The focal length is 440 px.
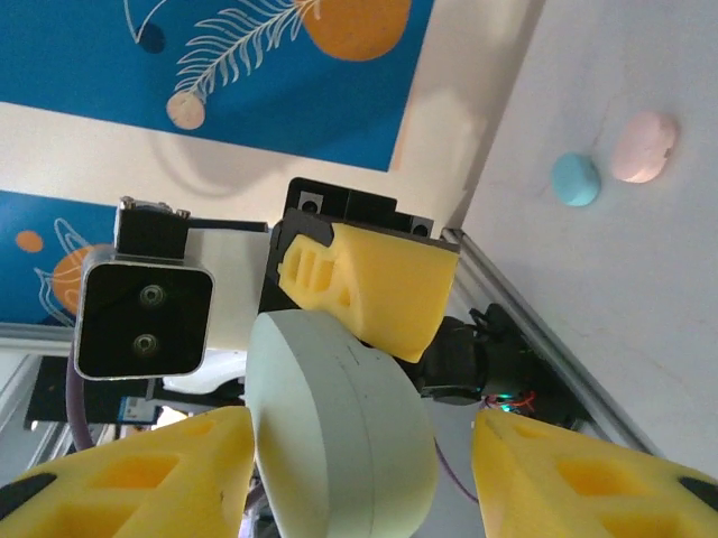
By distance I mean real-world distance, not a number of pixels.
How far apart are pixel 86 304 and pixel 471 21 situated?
64.4cm

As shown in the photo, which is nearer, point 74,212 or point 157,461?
point 157,461

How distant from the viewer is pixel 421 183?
28.33 inches

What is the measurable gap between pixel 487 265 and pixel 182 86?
1.601 feet

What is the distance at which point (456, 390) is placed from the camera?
44.7 centimetres

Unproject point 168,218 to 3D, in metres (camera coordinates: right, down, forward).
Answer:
(-0.067, -0.018, 0.156)

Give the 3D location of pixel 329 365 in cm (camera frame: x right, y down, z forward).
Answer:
(-0.5, 1.9, 8.3)

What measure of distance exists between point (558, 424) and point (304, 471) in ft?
1.435

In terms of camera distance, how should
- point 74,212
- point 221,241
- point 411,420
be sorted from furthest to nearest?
point 74,212
point 221,241
point 411,420

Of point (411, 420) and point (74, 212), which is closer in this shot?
point (411, 420)

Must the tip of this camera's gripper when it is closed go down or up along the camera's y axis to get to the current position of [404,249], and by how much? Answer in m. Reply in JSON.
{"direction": "up", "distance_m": 0.038}

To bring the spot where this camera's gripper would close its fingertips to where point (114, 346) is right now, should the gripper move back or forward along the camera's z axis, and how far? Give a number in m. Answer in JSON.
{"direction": "forward", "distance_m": 0.052}

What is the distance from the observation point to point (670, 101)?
0.376 meters

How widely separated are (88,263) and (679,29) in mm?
482

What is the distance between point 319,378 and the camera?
0.081 meters

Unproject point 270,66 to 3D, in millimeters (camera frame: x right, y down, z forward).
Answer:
(-116, -275, 598)

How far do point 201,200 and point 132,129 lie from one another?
0.435 ft

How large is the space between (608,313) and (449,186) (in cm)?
37.5

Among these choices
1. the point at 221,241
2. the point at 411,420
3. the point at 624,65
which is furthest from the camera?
the point at 624,65

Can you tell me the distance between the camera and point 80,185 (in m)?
0.631

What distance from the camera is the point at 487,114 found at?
683 mm

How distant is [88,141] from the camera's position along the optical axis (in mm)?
605

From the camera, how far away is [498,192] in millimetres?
618

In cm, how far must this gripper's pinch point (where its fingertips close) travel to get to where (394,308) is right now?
2.6

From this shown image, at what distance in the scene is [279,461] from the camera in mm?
88

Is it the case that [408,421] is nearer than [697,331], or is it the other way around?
[408,421]

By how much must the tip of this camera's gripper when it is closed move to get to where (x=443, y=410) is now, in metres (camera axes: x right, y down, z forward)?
(0.136, 0.189, 0.589)
